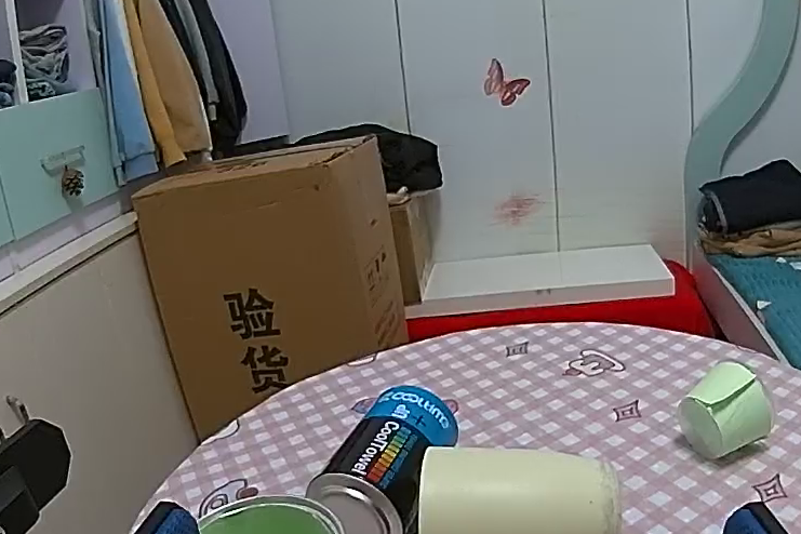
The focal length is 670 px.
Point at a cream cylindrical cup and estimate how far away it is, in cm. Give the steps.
Pixel: (498, 515)
Endpoints: (419, 515), (619, 515)
Apparent size = 619 - 419 = 200 px
True size ≈ 10.4 cm
Distance = focal length × true size / apparent size = 670 × 10.4 / 200 = 34.8 cm
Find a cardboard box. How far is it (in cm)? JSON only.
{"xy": [270, 256], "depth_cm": 120.6}
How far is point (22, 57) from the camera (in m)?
1.032
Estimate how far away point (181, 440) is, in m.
1.355
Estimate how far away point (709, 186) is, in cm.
164.4
